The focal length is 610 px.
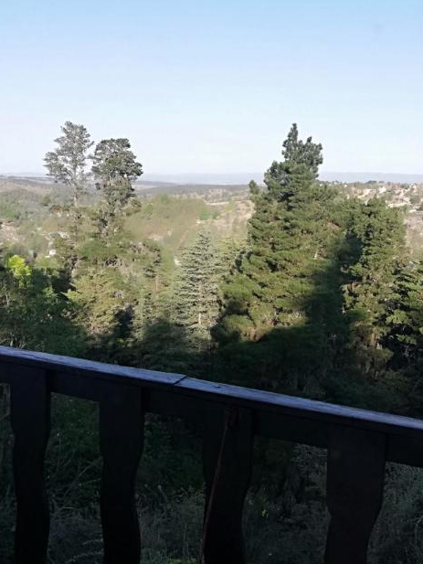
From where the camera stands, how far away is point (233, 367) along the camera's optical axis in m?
21.1

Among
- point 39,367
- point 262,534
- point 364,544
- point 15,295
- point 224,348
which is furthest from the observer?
point 224,348

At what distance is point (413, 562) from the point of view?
182 inches

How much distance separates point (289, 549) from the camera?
18.5 feet

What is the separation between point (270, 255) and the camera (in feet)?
71.2

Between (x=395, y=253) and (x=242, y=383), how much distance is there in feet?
30.2

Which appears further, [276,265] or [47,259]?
[47,259]

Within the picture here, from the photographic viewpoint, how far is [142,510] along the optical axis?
21.6 feet

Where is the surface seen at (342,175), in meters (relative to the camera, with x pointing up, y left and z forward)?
(5.24, -6.41, 29.50)

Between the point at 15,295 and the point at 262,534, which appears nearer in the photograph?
the point at 262,534

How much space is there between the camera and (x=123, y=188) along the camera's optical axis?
30426mm

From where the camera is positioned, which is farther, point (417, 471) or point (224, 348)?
point (224, 348)

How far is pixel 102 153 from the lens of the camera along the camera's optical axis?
31.8 metres

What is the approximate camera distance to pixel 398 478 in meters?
6.86

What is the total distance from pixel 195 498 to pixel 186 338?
1569 cm

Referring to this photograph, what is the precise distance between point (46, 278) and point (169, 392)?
893 inches

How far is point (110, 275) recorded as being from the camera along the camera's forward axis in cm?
2604

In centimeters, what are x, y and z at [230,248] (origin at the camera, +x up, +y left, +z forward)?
(163, -93, 2930)

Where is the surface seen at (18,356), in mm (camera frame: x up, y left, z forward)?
(-137, 358, 1165)

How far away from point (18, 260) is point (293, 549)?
26250 millimetres

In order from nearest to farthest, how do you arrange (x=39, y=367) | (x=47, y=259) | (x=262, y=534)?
(x=39, y=367) → (x=262, y=534) → (x=47, y=259)

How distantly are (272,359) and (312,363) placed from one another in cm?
173

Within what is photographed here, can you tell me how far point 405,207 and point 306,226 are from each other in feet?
39.6
